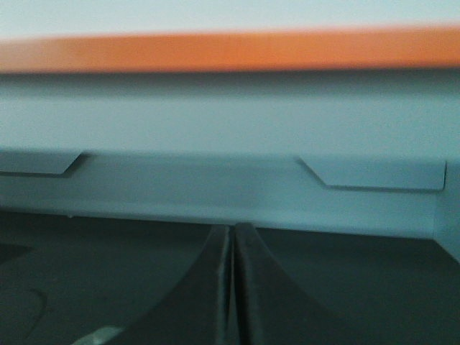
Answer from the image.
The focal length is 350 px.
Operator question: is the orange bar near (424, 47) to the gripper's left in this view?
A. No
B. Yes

A.

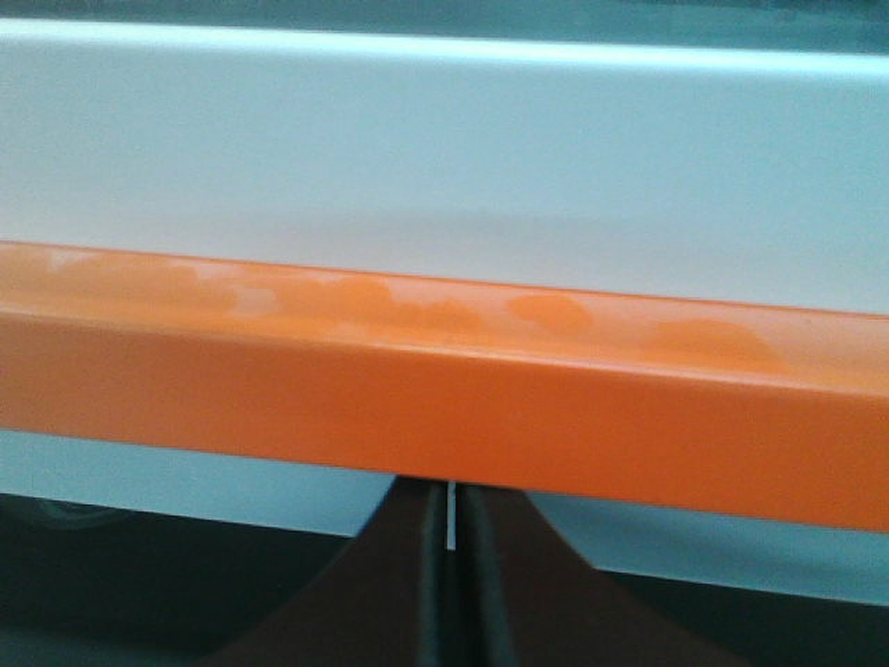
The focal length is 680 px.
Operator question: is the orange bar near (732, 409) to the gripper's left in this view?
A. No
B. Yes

A.

